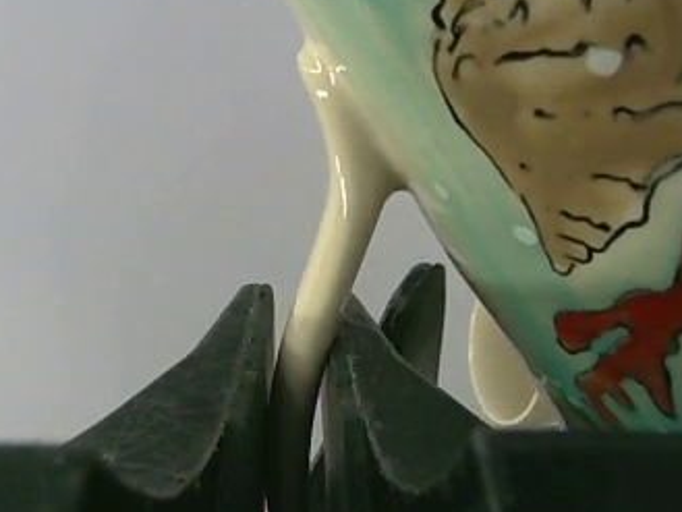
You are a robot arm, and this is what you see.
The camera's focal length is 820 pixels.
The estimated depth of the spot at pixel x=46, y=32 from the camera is 22.6 in.
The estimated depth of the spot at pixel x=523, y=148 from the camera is 4.1 in.
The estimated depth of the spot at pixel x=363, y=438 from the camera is 3.2 in.
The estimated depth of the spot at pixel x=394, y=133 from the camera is 4.4 in.
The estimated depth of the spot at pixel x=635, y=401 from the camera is 4.5 in.
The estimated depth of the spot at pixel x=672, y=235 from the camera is 4.1 in.
